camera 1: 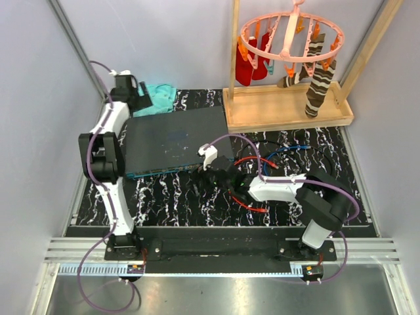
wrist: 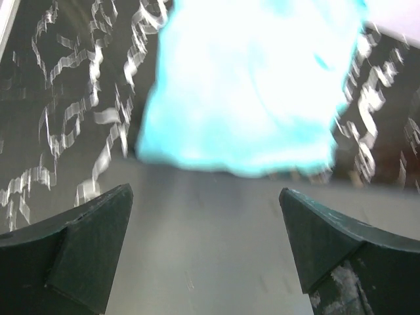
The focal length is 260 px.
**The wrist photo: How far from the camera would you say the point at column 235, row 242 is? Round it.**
Approx. 22 cm.

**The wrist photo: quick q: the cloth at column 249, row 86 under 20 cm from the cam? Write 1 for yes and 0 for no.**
0

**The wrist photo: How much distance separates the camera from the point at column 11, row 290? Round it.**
Approx. 6 cm.

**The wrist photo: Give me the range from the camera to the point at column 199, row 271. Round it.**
Approx. 22 cm.

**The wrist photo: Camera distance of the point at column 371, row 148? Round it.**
Approx. 29 cm.

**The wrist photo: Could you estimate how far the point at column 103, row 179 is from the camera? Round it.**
Approx. 25 cm.

